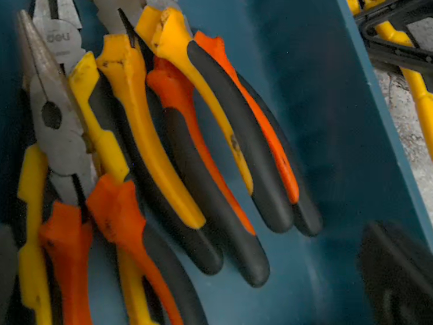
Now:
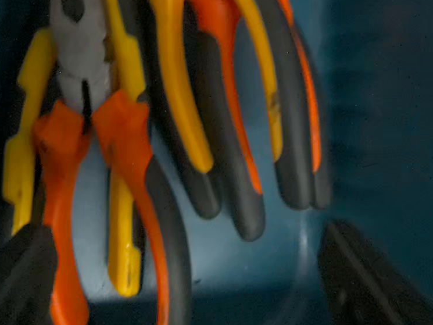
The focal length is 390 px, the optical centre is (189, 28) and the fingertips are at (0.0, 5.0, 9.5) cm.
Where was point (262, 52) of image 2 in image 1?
[213, 105]
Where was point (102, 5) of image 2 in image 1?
[75, 108]
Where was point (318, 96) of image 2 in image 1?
[279, 132]
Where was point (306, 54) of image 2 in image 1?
[255, 100]
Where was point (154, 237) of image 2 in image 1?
[165, 295]
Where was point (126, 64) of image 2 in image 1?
[107, 153]
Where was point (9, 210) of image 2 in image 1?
[31, 318]
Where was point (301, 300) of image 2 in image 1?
out of view
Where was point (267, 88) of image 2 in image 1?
[226, 134]
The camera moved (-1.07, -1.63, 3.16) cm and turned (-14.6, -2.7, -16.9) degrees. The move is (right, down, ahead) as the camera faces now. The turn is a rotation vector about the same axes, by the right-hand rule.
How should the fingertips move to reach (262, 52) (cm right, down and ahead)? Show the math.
Match in image 1: (213, 105)
Lens distortion: small
Corrected for the turn = (213, 105) rotated by (14.6, 2.7, 16.9) degrees = (222, 12)
Parallax in x = 222 - 262 = -40 px
Pixels from centre = 222 - 189 = 33 px
Depth = (focal length · move right - pixels from centre · move ahead) / parallax = (390 · (-1.07) - 33 · 3.16) / (-40) = (-417.3 - 104.28) / (-40) = -521.58 / (-40) = 13.0 cm
Right of the camera = (x - centre x) · depth / focal length = (262 - 189) · 13.0 / 390 = 2.4 cm
Down from the camera = (y - centre y) · depth / focal length = (52 - 28) · 13.0 / 390 = 0.8 cm
From the fingertips = (right, down, depth) - fingertips = (2.4, 0.8, 13.0) - (0.0, 5.0, 9.5) = (2.4, -4.2, 3.5) cm
Is that point where the fingertips would close? no
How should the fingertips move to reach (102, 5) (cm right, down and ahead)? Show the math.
Match in image 1: (75, 108)
Lens distortion: small, but non-square pixels can throw off triangulation
Estimated depth ≈ 12.8 cm
Right of the camera = (x - centre x) · depth / focal length = (102 - 189) · 12.8 / 390 = -2.9 cm
Down from the camera = (y - centre y) · depth / focal length = (5 - 28) · 12.8 / 390 = -0.8 cm
From the fingertips = (right, down, depth) - fingertips = (-2.9, -0.8, 12.8) - (0.0, 5.0, 9.5) = (-2.9, -5.8, 3.3) cm
Is that point where the fingertips would close? no
